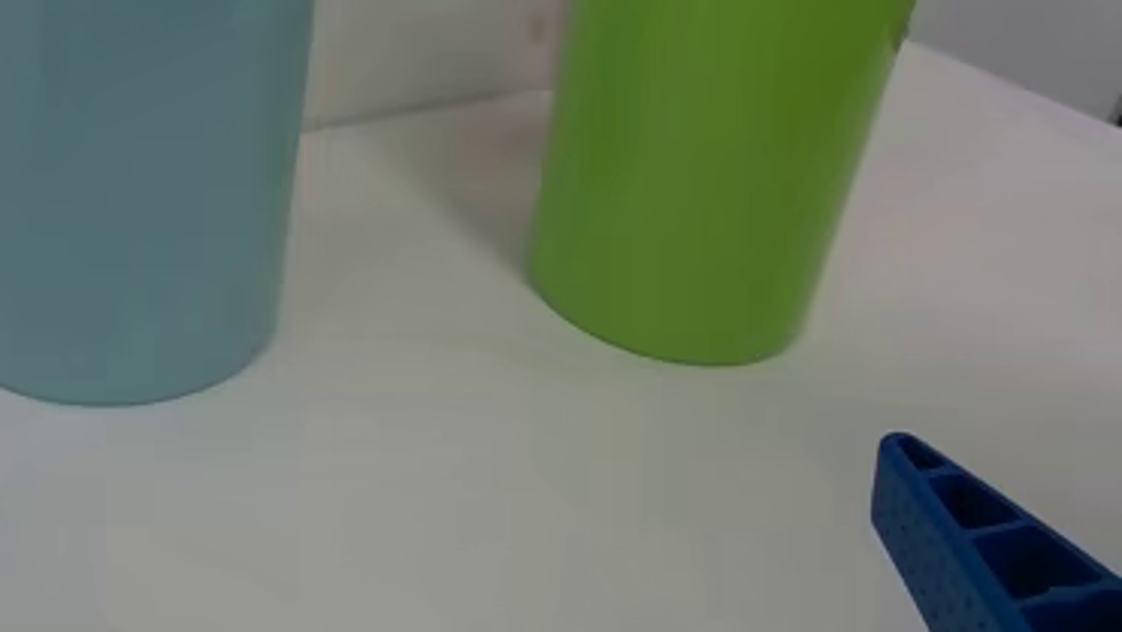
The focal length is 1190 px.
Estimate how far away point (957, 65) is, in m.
1.083
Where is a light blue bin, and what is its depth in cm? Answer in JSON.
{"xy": [113, 95], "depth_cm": 42.9}
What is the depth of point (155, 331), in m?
0.482
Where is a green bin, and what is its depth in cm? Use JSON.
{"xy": [730, 95], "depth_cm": 51.7}
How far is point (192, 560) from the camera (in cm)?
42.1
